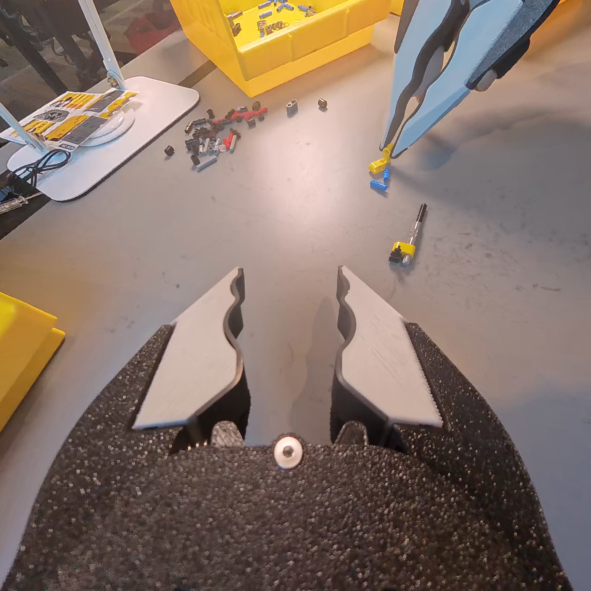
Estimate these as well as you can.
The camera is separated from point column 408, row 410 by 6.5cm.
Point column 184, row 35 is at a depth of 43.7cm.
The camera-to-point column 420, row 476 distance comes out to 4.9cm.
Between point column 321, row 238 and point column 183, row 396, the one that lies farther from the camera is point column 321, row 238.
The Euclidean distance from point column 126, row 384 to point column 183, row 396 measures 1.8cm.
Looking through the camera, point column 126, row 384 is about 7.0cm away.
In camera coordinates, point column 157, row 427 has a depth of 6.1cm.
